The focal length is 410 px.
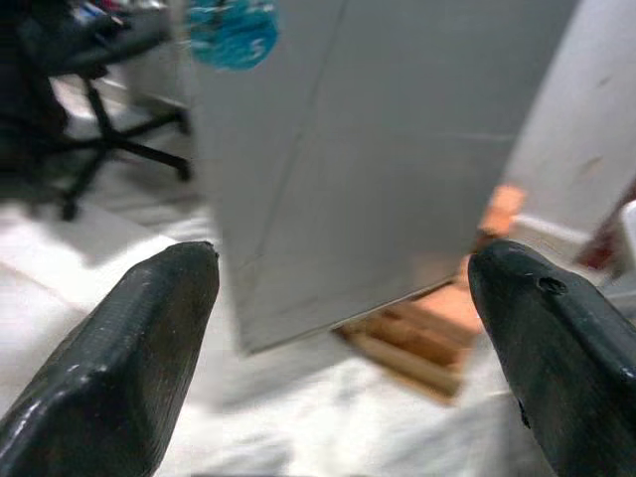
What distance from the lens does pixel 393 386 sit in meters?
0.862

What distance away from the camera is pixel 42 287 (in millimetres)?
1019

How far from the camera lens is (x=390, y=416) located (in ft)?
2.694

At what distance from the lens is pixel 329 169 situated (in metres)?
0.461

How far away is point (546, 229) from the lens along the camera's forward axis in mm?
1067

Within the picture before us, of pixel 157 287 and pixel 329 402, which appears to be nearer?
pixel 157 287

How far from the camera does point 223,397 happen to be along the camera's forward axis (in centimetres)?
83.2

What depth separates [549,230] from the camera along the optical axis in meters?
1.065

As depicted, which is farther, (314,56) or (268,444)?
(268,444)

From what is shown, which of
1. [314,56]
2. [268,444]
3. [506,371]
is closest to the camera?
[506,371]

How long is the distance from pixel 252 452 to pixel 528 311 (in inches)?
31.83

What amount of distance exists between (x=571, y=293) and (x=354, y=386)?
2.775 ft

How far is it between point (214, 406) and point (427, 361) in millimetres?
447

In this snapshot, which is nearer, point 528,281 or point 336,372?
point 528,281

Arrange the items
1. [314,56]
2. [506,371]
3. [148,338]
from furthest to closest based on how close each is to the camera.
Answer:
[314,56] > [506,371] > [148,338]

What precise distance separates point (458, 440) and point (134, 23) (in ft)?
3.988

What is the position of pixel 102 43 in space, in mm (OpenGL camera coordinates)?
(-513, 463, -946)

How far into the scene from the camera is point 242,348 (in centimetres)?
63.1

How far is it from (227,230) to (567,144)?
0.840 meters

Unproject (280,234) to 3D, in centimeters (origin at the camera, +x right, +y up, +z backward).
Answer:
(-4.9, 0.7, -49.2)

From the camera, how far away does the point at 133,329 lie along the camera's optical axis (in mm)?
62

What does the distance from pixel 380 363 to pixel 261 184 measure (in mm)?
589

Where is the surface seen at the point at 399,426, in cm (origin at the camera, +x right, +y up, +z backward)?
(15.8, -37.4, -80.9)
